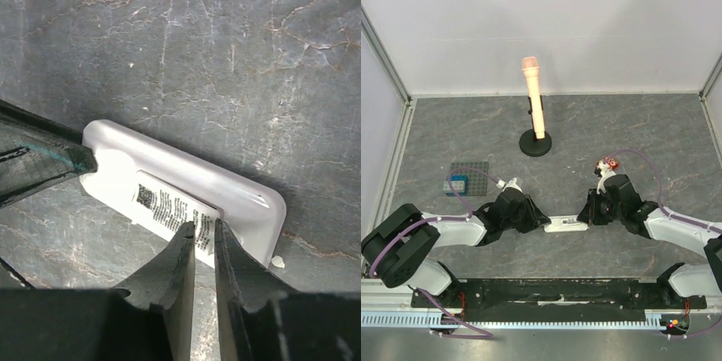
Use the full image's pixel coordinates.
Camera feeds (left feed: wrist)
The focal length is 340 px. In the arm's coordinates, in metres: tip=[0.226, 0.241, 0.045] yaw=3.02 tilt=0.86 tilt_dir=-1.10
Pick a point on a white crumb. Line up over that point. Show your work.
White crumb: pixel (276, 261)
Going straight down, the gripper lands at: (239, 210)
Gap right in the picture ≈ 0.021 m
Gap up in the picture ≈ -0.024 m
Picture right, in the arm's axes = (cos(yaw), sin(yaw)) = (cos(3.02), sin(3.02)) = (-0.993, 0.121)
Picture up, in the arm's axes = (-sin(yaw), cos(yaw)) = (-0.121, -0.993)
Move = gap right × picture right + gap up × picture up = 0.021 × (-0.993, 0.121) + (-0.024) × (-0.121, -0.993) = (-0.018, 0.026) m
New position = tip + move = (0.226, 0.241) + (-0.018, 0.026) = (0.208, 0.267) m
Length of the move = √((-0.018)² + 0.026²) = 0.032 m
Lined up before moving (within 0.02 m)? 0.032 ≥ 0.02, so no
